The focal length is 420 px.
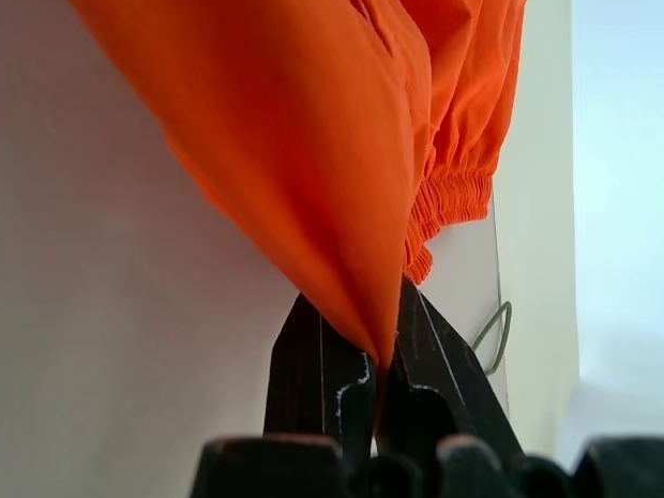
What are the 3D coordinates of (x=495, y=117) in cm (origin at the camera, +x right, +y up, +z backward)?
(7.6, 6.2, -19.8)

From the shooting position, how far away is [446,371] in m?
0.061

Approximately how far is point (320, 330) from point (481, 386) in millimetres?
25

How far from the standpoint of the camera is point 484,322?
13.08 inches

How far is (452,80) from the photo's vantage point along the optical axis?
0.510 feet

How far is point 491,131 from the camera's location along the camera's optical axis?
0.199 meters

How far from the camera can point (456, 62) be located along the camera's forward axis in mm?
155

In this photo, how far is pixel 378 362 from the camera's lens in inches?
2.51

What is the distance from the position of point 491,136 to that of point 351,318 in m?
0.167

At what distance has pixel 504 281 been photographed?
1.182 feet

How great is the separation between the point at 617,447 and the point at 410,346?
27mm

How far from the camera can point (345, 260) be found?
0.210ft

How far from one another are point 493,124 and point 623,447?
0.575 ft

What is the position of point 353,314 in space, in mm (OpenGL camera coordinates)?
(3, -10, -64)

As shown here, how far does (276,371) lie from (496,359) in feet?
1.119

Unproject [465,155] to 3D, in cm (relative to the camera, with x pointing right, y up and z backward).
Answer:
(6.2, 4.3, -19.8)

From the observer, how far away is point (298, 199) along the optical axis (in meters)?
0.064
